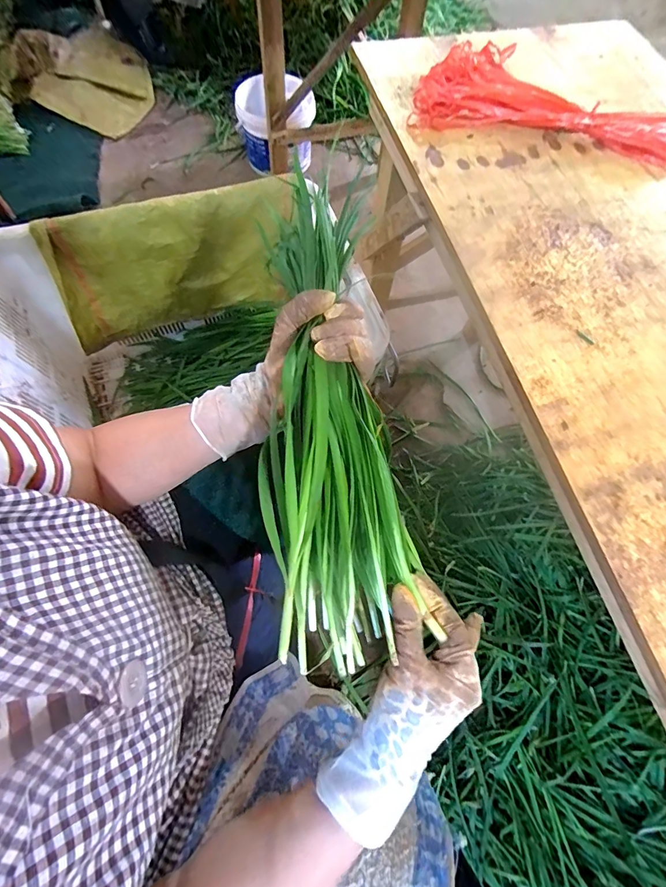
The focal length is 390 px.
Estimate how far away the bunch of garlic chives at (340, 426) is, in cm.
34.9
